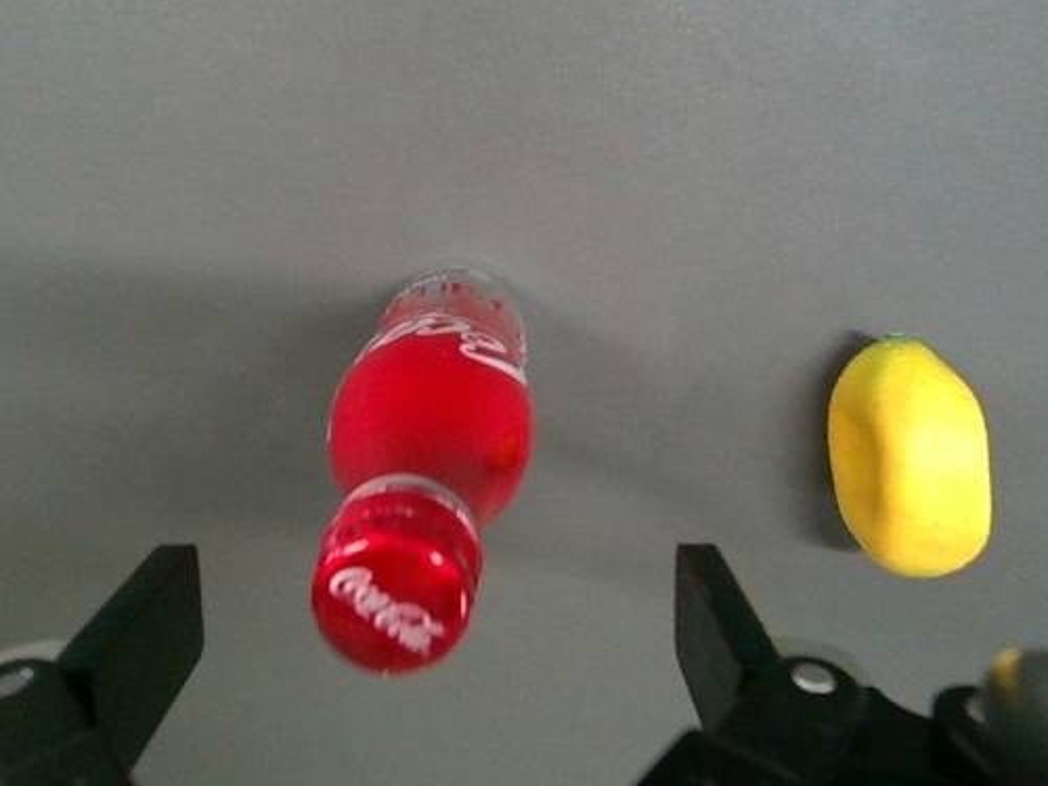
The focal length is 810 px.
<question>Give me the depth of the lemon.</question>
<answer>26.6 centimeters</answer>
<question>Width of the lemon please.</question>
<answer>5.3 centimeters</answer>
